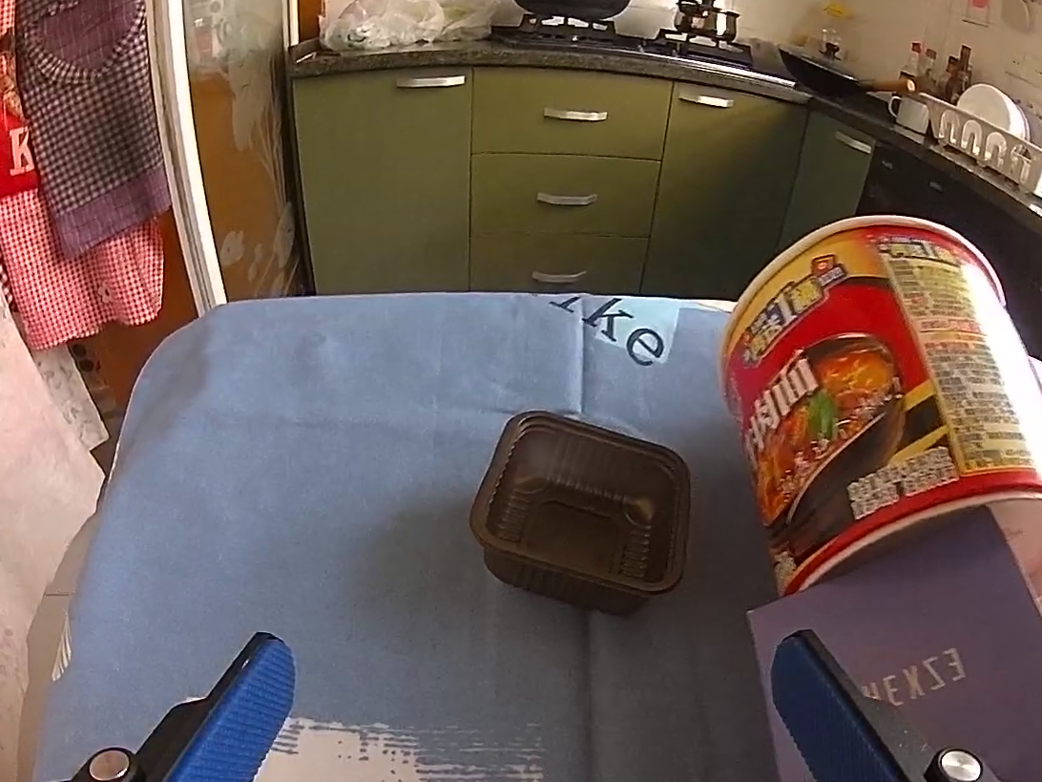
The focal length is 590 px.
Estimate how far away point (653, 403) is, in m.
0.272
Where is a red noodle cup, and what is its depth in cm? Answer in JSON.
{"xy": [901, 395], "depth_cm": 13.4}
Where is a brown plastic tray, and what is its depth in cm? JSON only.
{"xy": [581, 515], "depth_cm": 22.9}
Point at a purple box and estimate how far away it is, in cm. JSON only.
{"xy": [929, 701], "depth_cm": 10.7}
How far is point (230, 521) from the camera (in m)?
0.213
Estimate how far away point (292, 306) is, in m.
0.290
